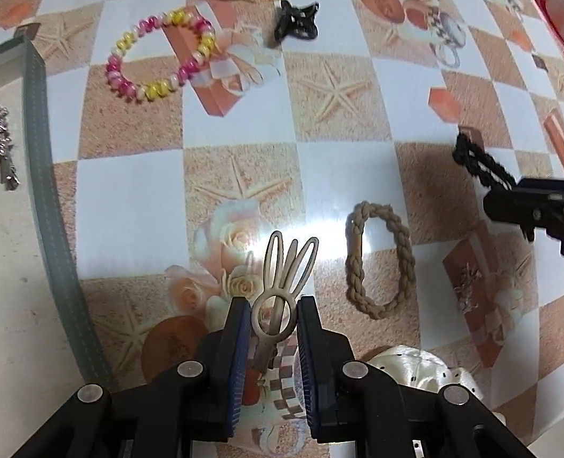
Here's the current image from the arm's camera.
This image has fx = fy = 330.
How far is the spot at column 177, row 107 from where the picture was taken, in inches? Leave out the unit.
6.7

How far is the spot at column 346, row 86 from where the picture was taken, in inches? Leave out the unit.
7.6

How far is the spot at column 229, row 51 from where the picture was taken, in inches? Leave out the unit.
7.2

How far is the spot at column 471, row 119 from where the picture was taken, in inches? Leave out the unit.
8.3

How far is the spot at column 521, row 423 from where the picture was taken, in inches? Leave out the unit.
7.3

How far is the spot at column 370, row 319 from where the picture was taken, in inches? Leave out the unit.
6.9

